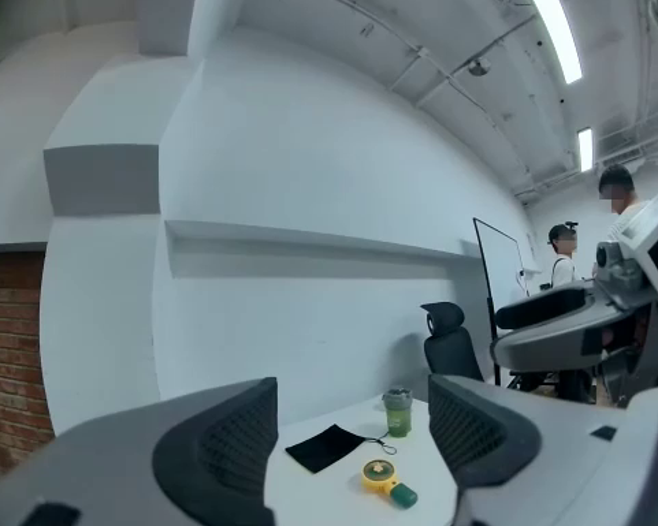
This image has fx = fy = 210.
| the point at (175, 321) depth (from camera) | 646mm |
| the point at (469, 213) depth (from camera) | 1568mm |
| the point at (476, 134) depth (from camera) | 1986mm |
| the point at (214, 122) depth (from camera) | 738mm |
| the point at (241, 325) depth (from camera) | 743mm |
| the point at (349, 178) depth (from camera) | 977mm |
